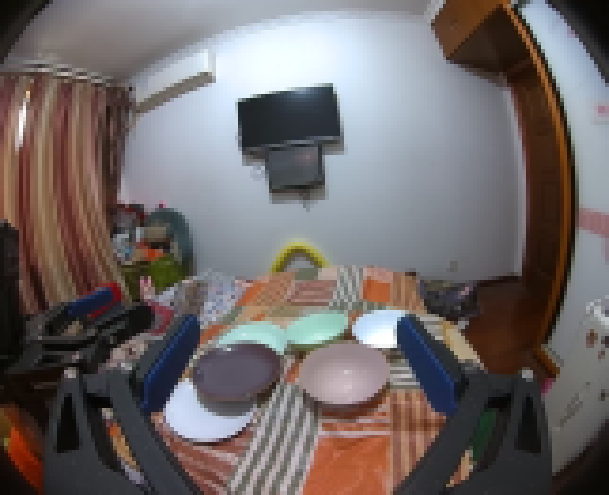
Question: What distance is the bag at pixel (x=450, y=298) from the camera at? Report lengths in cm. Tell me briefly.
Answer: Maybe 132 cm.

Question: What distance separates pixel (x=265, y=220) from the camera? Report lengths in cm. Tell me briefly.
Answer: Somewhere near 177 cm.

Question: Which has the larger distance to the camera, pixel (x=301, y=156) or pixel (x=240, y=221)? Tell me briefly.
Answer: pixel (x=240, y=221)

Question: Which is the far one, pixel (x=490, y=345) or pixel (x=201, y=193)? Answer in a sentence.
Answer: I think pixel (x=201, y=193).

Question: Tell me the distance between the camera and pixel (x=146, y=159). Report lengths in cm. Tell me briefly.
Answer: Around 177 cm.

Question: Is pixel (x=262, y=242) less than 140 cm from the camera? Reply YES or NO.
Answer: NO

